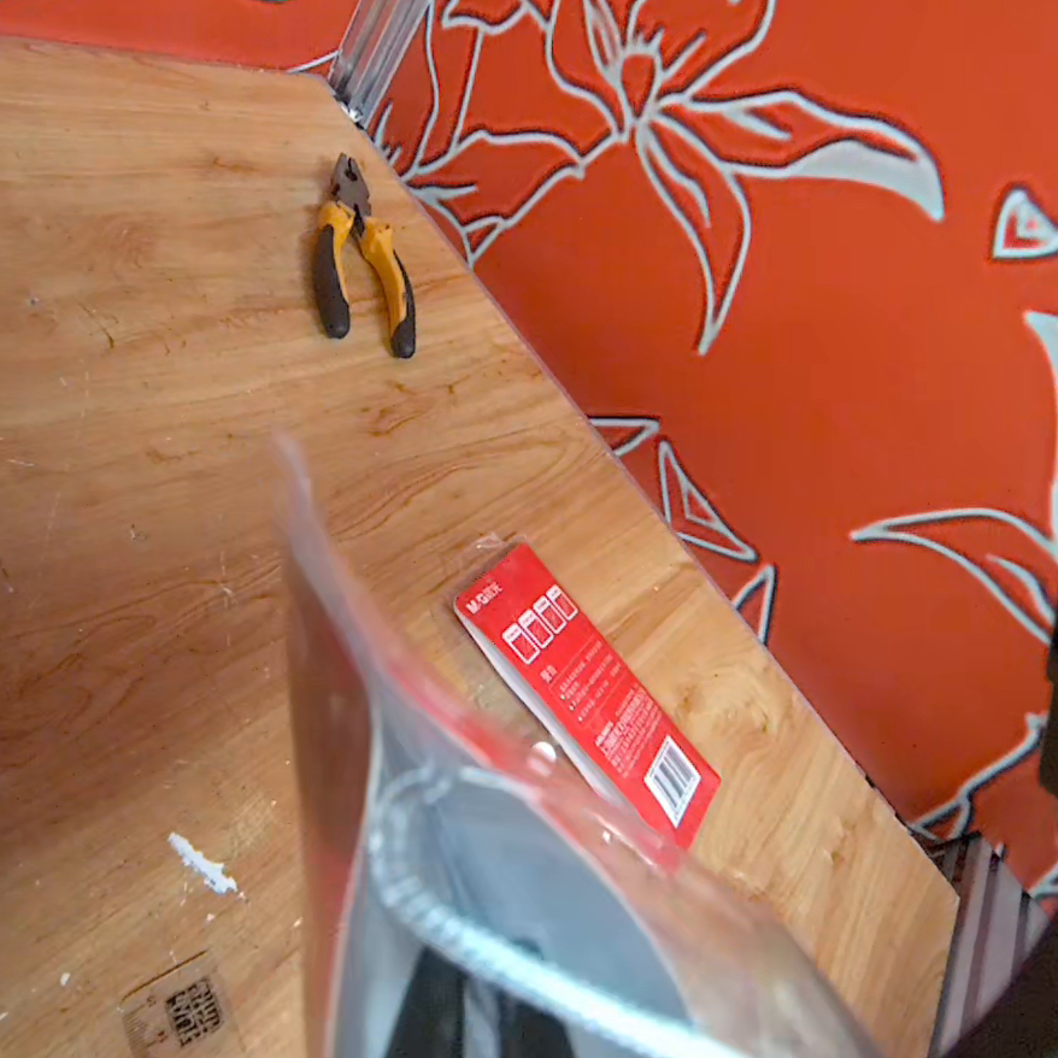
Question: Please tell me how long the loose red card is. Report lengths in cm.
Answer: 16.5 cm end to end.

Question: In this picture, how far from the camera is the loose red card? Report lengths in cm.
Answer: 40.9 cm or so.

